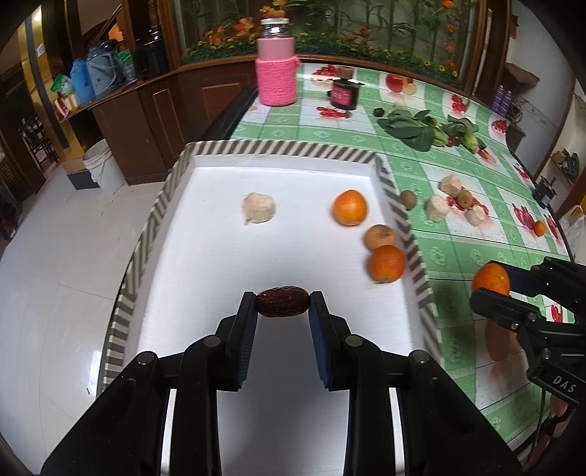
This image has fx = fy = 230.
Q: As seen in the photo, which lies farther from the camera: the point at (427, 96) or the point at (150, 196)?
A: My answer is the point at (150, 196).
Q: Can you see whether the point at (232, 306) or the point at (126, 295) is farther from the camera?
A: The point at (232, 306) sits farther back.
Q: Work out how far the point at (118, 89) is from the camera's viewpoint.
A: Somewhere near 84.2 centimetres.
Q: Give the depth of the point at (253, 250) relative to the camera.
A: I'd say 19.4 centimetres.
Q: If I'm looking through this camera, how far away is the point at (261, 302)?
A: The depth is 11.5 centimetres.
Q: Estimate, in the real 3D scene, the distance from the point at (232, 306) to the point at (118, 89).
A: Close to 149.6 centimetres.
